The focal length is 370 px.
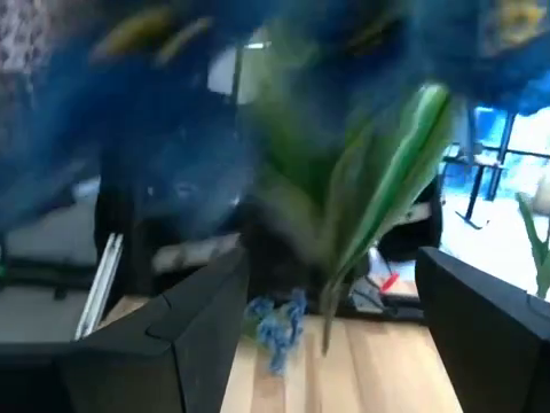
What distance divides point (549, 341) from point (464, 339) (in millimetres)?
25

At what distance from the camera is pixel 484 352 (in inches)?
2.82

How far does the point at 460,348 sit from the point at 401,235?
0.561ft

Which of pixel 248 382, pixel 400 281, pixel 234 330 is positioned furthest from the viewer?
pixel 400 281

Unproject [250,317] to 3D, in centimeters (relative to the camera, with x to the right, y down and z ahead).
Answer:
(-3.6, 16.7, 57.0)

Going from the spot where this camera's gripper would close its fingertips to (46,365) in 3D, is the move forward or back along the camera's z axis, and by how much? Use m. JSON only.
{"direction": "back", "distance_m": 0.071}

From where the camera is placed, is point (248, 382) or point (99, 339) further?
point (248, 382)

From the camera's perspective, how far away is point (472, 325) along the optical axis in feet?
0.247

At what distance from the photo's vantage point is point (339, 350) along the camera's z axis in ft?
1.825

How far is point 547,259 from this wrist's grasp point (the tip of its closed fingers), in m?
0.328

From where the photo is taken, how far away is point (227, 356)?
0.087 metres

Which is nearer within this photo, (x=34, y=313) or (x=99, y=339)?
(x=99, y=339)

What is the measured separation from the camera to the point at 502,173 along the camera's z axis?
4.334 m

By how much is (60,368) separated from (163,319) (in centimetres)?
3.0

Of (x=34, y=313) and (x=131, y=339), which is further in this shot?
(x=34, y=313)

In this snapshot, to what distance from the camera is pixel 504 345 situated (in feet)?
0.213

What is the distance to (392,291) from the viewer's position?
714 mm

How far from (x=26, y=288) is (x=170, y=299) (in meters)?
0.692

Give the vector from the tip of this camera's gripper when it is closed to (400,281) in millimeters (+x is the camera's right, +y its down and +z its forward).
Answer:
(245, 141, 656)

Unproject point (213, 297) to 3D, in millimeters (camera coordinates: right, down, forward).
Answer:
(-12, 18, 76)

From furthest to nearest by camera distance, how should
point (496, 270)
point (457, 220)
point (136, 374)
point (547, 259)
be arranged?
point (457, 220)
point (496, 270)
point (547, 259)
point (136, 374)

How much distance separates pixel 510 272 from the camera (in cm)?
285.4

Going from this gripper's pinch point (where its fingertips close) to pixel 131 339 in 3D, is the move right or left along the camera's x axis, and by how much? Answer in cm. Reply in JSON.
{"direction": "left", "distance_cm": 4.2}

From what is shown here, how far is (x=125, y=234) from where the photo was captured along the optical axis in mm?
613

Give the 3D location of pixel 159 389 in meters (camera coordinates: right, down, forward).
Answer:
(-0.017, 0.027, 0.056)

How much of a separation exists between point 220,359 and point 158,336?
26mm
